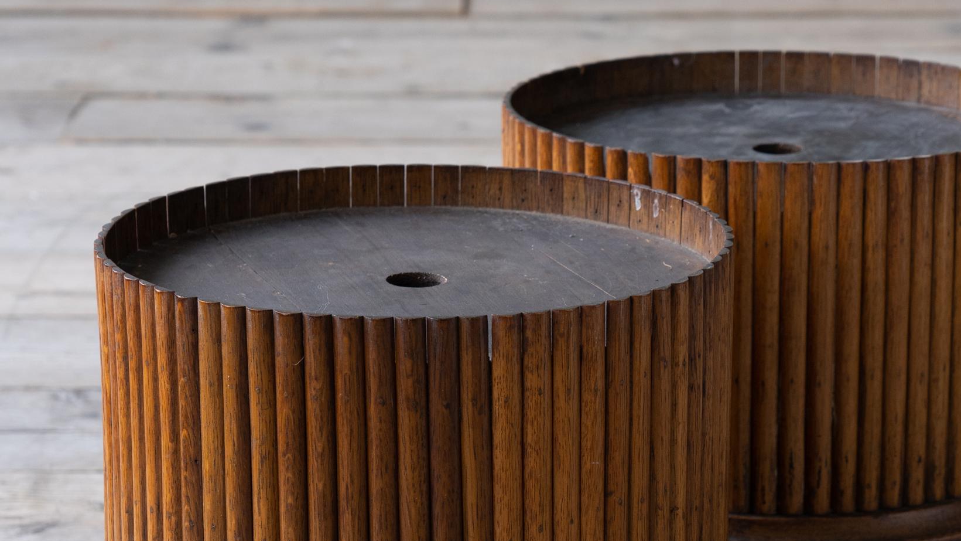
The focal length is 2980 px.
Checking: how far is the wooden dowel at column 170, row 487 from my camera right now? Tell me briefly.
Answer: About 5.8 feet from the camera.
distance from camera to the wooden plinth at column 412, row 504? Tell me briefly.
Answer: 5.6 feet, roughly.
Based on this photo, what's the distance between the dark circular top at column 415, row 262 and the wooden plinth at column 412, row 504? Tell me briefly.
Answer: I get 0.7 feet.
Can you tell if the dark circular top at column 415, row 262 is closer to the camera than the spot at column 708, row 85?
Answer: yes
